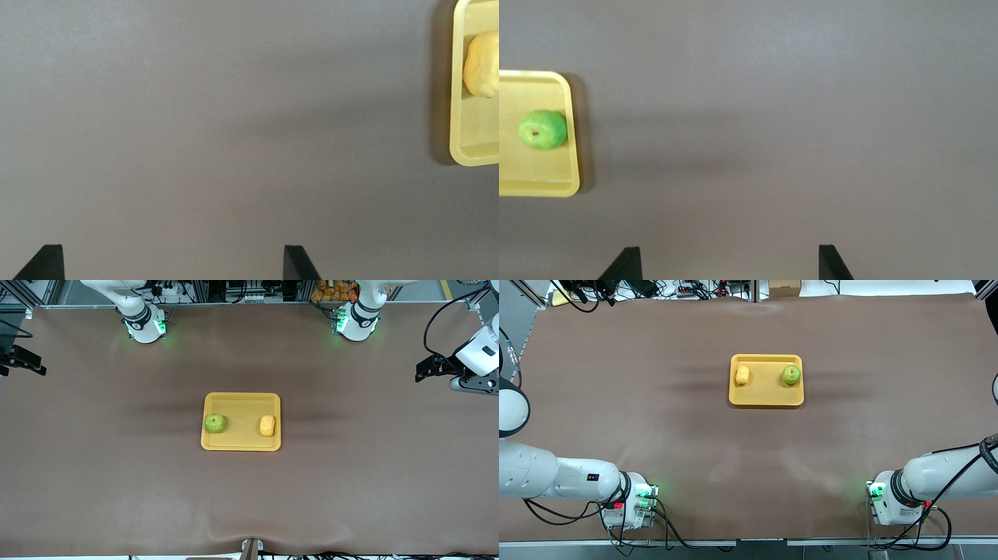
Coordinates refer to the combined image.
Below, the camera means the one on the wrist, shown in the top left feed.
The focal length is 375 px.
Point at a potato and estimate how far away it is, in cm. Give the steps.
Position in the image: (486, 64)
Endpoints: (482, 34), (482, 97)
Span in the image = 97 - 34 = 63 px
True span ≈ 8.9 cm
Distance from the camera = focal length · true span / span in the image = 375 · 8.9 / 63 = 53.0 cm
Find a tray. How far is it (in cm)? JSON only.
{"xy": [465, 149], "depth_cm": 57.4}
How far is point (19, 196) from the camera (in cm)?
59.4
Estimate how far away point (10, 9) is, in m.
0.530
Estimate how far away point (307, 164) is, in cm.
58.1
